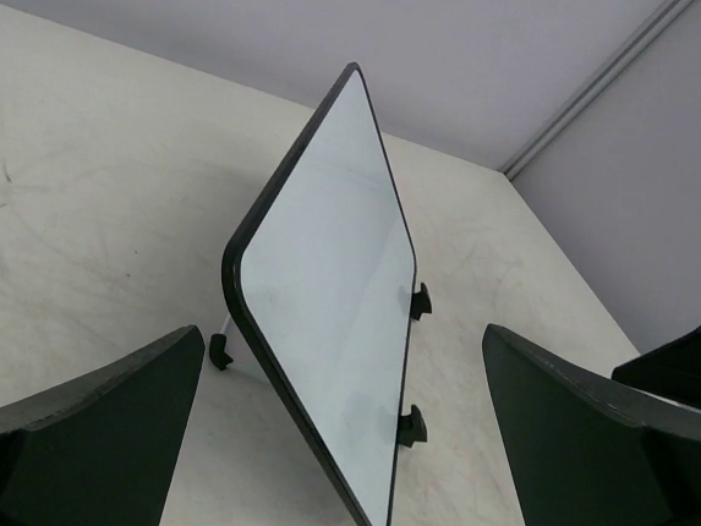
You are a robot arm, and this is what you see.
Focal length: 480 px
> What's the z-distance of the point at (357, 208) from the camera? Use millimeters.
Maybe 326 mm.
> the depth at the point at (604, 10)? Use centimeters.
That's 76.7 cm.
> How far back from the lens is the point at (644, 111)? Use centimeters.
It's about 84.9 cm away.
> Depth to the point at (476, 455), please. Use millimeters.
About 402 mm.
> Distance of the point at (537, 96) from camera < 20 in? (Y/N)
N.
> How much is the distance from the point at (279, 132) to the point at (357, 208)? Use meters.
Roughly 0.292 m in a straight line.
